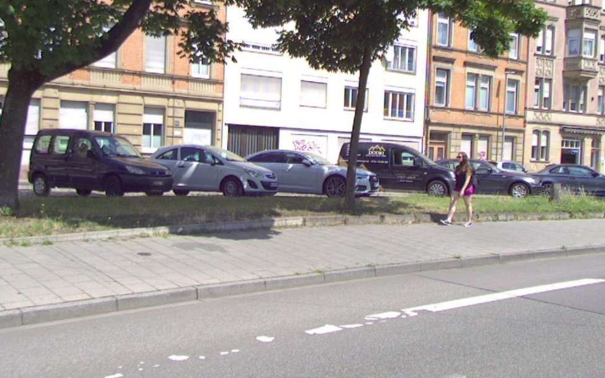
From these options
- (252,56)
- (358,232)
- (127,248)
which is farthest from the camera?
(252,56)

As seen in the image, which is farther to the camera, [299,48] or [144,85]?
[144,85]

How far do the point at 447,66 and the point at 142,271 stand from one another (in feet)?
111

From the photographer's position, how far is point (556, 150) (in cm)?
4478

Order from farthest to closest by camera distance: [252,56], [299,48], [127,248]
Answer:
1. [252,56]
2. [299,48]
3. [127,248]

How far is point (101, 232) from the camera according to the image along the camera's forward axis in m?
9.37

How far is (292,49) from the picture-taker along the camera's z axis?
14919mm

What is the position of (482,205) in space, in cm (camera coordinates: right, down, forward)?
(446, 40, 1588)

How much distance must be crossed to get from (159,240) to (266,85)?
22.7 metres

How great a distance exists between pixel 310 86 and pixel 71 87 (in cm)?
1262

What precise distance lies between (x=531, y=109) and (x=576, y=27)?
6.90 meters

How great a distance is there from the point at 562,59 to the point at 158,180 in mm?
37606

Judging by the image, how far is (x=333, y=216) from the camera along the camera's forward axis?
41.9 feet

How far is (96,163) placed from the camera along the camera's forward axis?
14770mm

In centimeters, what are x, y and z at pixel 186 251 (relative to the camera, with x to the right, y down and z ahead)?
(-170, 87, 884)

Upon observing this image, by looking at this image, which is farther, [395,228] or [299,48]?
[299,48]

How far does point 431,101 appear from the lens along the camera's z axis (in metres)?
37.8

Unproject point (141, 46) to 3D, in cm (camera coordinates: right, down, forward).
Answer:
(-731, -620, 2730)

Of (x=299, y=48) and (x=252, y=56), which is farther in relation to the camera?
(x=252, y=56)

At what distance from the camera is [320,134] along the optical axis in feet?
110

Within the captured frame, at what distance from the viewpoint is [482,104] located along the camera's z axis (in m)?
41.0

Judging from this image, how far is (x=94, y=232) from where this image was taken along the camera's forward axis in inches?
365

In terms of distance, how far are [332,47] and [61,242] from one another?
27.8 feet
